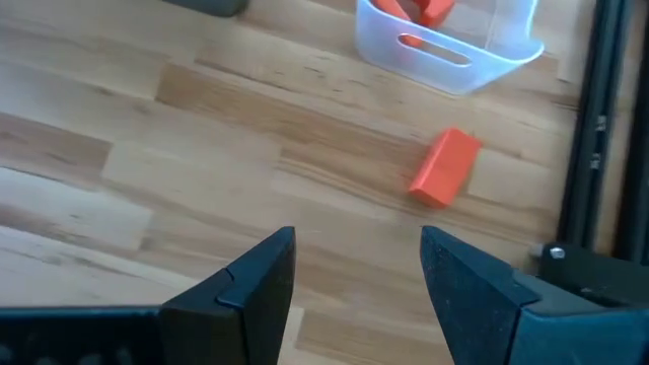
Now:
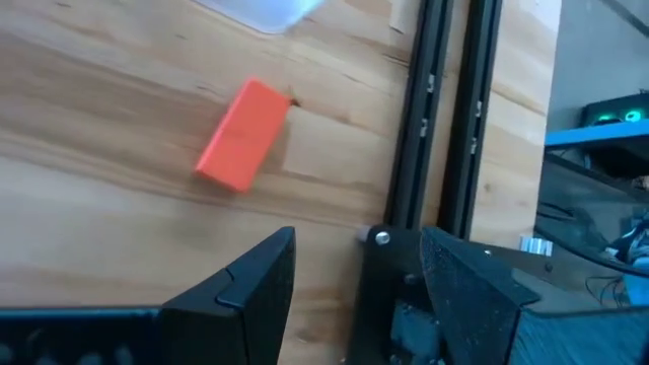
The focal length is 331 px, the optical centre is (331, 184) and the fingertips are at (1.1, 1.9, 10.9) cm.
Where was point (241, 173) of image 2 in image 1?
[445, 193]
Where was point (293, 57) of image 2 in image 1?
[477, 110]
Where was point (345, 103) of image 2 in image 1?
[518, 143]
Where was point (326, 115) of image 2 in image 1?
[503, 152]
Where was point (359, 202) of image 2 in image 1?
[533, 223]
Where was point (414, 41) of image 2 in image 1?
[582, 88]
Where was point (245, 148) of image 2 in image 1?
[448, 175]
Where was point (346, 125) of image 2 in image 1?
[520, 160]
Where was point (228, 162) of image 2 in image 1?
[438, 185]
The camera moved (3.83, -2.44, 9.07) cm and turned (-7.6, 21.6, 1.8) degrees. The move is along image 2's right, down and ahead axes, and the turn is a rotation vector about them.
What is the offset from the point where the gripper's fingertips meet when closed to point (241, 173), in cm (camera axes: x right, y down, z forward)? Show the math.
Match in image 1: (445, 193)
Lens distortion: small
With the camera's turn undone = (445, 193) rotated by (7.6, -21.6, -1.8) degrees = (316, 148)
Parallax in x = 316 - 241 = 75 px
Pixels from centre = 316 - 331 = -15 px
Depth = (focal length × move right - pixels from centre × move ahead) / parallax = (331 × 3.83 - (-15) × 9.07) / 75 = (1267.73 - (-136.05)) / 75 = 1403.78 / 75 = 18.7 cm
Right of the camera = (x - centre x) × depth / focal length = (241 - 331) × 18.7 / 331 = -5.1 cm
Down from the camera = (y - centre y) × depth / focal length = (173 - 184) × 18.7 / 331 = -0.6 cm
From the fingertips = (right, down, depth) - fingertips = (-5.1, -0.6, 18.7) - (1.1, 1.9, 10.9) = (-6.2, -2.5, 7.8) cm
If I closed now, would that point be between the fingertips? no
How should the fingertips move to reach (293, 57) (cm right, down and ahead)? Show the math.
Match in image 1: (477, 110)
Lens distortion: small
With the camera's turn undone = (477, 110) rotated by (7.6, -21.6, -1.8) degrees = (343, 68)
Parallax in x = 343 - 293 = 50 px
Pixels from centre = 343 - 331 = 12 px
Depth = (focal length × move right - pixels from centre × move ahead) / parallax = (331 × 3.83 - 12 × 9.07) / 50 = (1267.73 - 108.84) / 50 = 1158.89 / 50 = 23.2 cm
Right of the camera = (x - centre x) × depth / focal length = (293 - 331) × 23.2 / 331 = -2.7 cm
Down from the camera = (y - centre y) × depth / focal length = (57 - 184) × 23.2 / 331 = -8.9 cm
From the fingertips = (right, down, depth) - fingertips = (-2.7, -8.9, 23.2) - (1.1, 1.9, 10.9) = (-3.8, -10.8, 12.3) cm
If I closed now, would that point be between the fingertips? no
